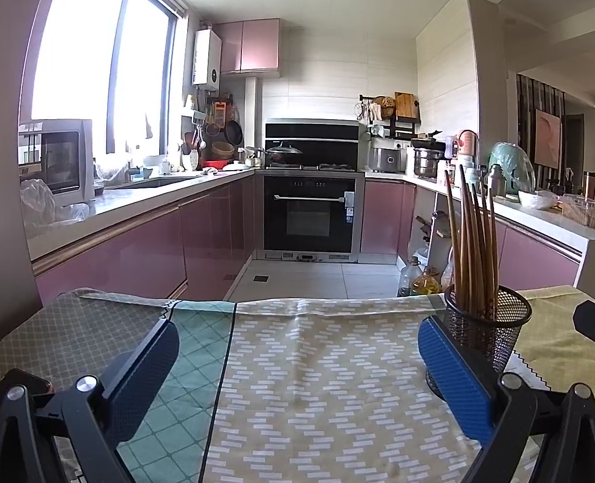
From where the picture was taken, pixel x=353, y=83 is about 265 centimetres away.
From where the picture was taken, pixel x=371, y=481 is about 16 centimetres away.
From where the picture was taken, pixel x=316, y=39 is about 252 centimetres away.
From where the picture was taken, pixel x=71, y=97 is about 104 centimetres away.
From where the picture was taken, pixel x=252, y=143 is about 281 centimetres away.
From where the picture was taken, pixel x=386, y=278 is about 231 centimetres away.
